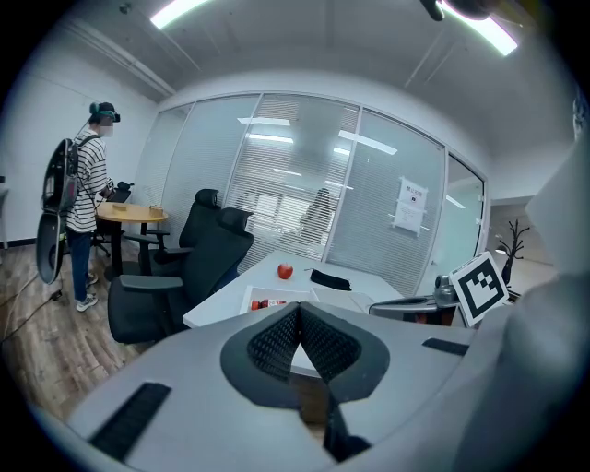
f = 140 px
Depth-wise, the point at (219,129) exceeds the point at (206,258) by 44.5 cm.
The distance from the camera to the point at (343,157) is 113.3 cm.
The range from the camera to the point at (380,175) is 110.9 cm.
The depth of the point at (407,200) is 109.3 cm.
The point at (380,175) lies at a distance from the point at (274,253) of about 117.3 cm.
The point at (299,229) lies at roughly 121.9 cm from the camera.
